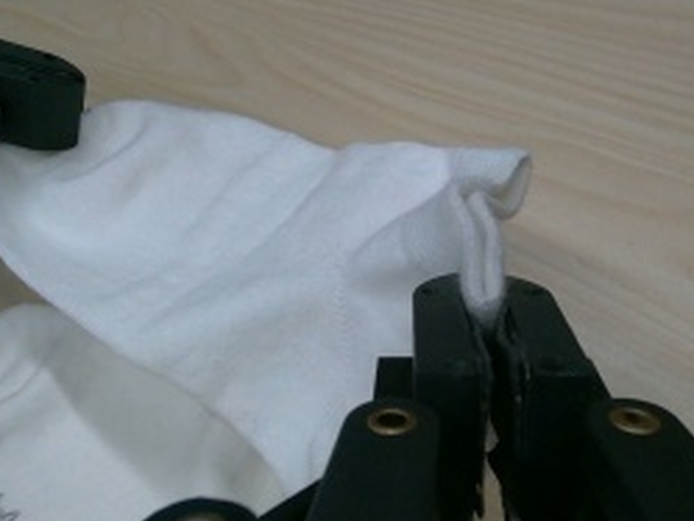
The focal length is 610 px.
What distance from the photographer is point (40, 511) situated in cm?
18.0

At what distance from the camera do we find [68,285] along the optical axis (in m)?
0.171

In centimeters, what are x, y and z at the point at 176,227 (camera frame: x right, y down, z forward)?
(-4.8, -0.9, 18.3)

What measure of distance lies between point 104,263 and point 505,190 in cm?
11.0

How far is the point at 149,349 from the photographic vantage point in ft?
0.510

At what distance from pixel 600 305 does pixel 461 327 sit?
9.5cm

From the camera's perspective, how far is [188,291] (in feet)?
0.551

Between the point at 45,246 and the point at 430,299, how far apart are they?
0.390 ft

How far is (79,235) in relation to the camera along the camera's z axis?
170 mm

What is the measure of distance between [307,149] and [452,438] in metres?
0.130

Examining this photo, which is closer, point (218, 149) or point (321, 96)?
point (218, 149)

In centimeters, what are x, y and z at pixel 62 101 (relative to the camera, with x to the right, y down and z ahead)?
(-8.3, -4.7, 19.2)

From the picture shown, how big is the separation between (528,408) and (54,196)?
5.87 inches

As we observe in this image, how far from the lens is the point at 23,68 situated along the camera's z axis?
0.626 feet

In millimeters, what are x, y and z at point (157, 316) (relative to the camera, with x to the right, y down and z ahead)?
(-48, 15, 163)

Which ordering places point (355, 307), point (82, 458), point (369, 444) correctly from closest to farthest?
point (369, 444) < point (355, 307) < point (82, 458)

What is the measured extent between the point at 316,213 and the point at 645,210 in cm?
9.9

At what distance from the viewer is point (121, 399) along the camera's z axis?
19.3 centimetres

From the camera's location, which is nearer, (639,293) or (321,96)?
(639,293)

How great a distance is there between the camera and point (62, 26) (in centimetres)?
36.6

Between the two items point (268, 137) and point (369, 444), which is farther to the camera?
point (268, 137)

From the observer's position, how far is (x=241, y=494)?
158mm

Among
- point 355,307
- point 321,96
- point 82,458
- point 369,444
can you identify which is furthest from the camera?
point 321,96
